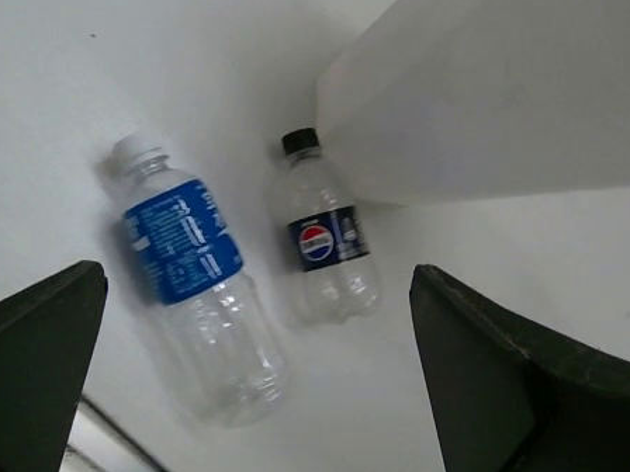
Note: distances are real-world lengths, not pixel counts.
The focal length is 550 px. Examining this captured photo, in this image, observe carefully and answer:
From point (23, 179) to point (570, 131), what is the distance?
33.8 centimetres

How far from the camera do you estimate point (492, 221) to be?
1.977ft

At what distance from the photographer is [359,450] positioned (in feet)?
1.559

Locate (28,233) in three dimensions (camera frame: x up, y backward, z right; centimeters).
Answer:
(0.1, -35.3, -19.0)

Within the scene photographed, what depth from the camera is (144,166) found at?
36.4 cm

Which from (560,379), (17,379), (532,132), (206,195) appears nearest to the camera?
(560,379)

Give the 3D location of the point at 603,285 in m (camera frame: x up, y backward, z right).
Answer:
(-0.060, -0.696, 0.350)

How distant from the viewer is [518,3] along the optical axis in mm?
288

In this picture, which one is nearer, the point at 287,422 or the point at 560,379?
the point at 560,379

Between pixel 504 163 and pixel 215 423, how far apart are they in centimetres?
27.3

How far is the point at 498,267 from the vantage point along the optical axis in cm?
59.9

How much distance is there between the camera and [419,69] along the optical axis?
14.21 inches

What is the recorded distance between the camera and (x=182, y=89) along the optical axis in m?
0.425

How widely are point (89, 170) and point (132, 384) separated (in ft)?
0.502

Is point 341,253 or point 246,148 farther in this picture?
point 246,148

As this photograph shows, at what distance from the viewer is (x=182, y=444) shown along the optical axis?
39.3 centimetres

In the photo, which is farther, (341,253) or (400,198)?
(400,198)

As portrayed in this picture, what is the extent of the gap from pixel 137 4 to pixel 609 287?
627mm

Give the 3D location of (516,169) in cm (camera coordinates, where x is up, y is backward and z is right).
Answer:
(4.3, -35.8, 12.8)

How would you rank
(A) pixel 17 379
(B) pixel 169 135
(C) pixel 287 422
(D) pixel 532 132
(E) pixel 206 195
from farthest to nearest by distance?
(C) pixel 287 422 → (B) pixel 169 135 → (E) pixel 206 195 → (D) pixel 532 132 → (A) pixel 17 379

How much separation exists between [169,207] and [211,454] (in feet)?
0.614

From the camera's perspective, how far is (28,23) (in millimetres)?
367

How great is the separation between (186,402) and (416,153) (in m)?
0.246
